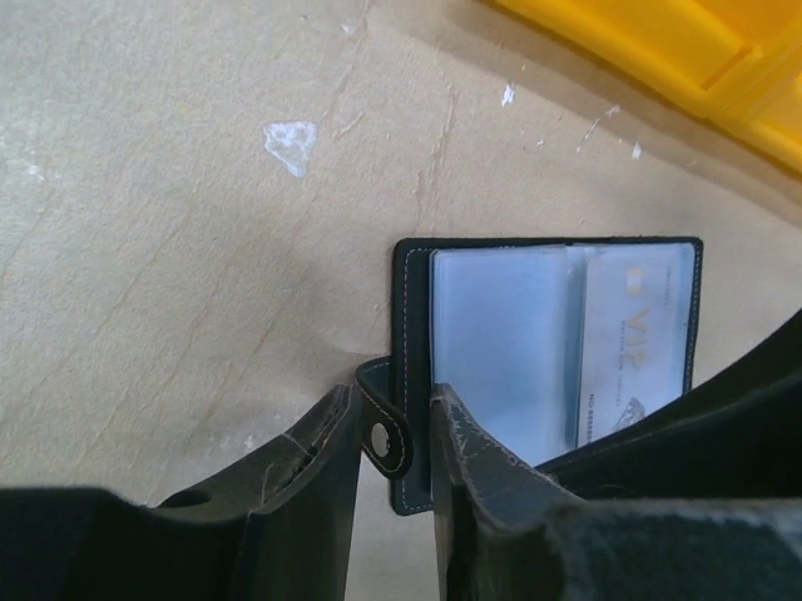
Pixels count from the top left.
When the gripper slides sideways to push the white credit card at pixel (638,282), which side of the gripper trails, left or right, from the camera's view?
(A) left
(B) right
(A) left
Suppose someone pokes the white credit card at pixel (638,282) so it slides left in the picture; does it go away from the centre or toward the centre of the frame?
(A) toward the centre
(B) away from the centre
(A) toward the centre
Does the card holder at pixel (538,341) come after or before the image centre in a right-to-left scan?
(A) before
(B) after
(A) before
